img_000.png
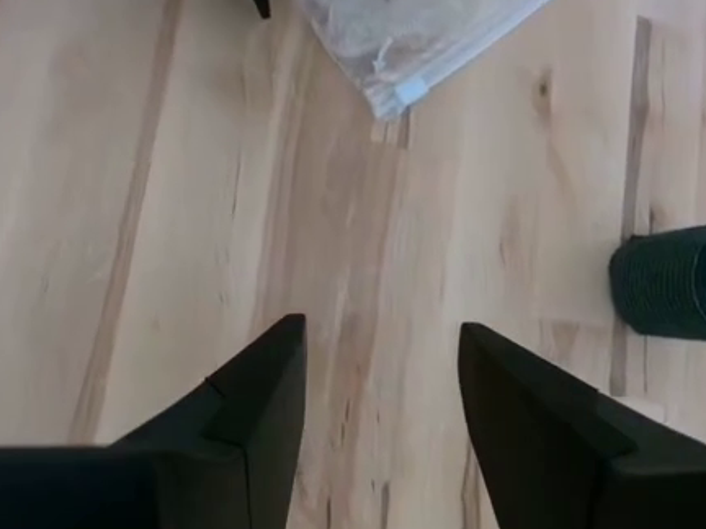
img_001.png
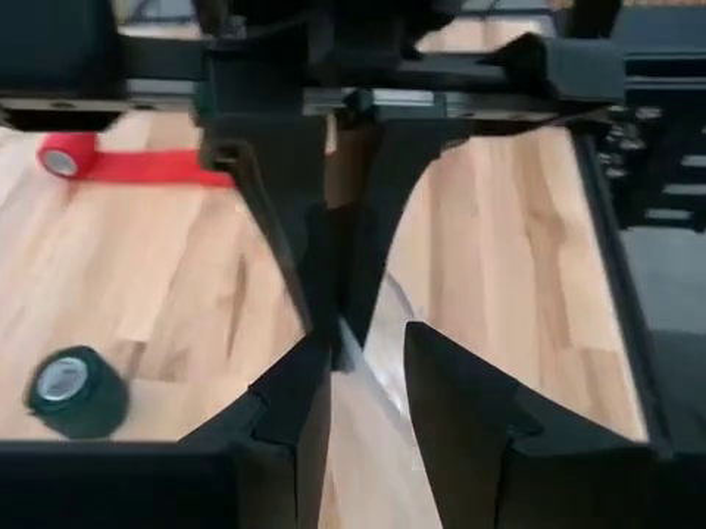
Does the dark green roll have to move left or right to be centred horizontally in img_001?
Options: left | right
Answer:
right
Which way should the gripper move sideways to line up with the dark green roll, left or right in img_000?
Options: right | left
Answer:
right
